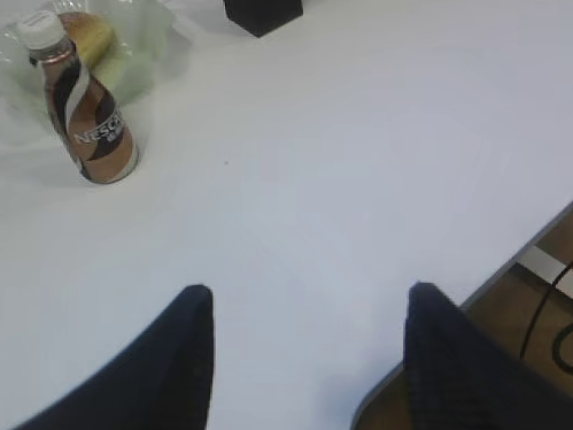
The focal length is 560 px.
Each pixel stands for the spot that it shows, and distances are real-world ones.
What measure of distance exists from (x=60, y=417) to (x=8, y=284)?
46.2 cm

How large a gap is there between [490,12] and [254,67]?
0.281 m

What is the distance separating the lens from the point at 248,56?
0.649 m

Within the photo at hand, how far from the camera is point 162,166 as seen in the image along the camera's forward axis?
55.3 cm

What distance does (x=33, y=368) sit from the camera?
43.5cm

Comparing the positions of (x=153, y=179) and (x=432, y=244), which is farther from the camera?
(x=153, y=179)

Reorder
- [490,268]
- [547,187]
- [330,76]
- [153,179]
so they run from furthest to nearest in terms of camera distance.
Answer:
[330,76] → [153,179] → [547,187] → [490,268]

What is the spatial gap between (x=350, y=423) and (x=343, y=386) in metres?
0.024

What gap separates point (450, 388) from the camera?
0.091 m

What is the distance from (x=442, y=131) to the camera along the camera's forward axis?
52.7cm

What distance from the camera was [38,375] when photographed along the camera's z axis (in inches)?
16.98

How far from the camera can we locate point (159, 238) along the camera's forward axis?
19.52 inches

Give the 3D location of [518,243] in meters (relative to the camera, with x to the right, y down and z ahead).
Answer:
(0.181, 0.022, 0.442)

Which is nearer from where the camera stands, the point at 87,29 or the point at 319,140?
the point at 319,140

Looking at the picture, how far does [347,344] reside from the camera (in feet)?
1.347

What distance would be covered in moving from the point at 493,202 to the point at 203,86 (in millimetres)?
335

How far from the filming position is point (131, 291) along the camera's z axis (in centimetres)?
46.6

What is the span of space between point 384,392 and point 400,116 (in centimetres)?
26.8

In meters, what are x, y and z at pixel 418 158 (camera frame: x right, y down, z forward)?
(0.121, -0.052, 0.511)

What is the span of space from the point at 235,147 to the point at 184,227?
0.335 ft

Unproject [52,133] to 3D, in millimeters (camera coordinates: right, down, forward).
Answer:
(-249, -87, 606)

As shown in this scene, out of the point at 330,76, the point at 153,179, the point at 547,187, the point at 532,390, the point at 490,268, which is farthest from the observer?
the point at 330,76

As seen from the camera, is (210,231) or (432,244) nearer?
(432,244)
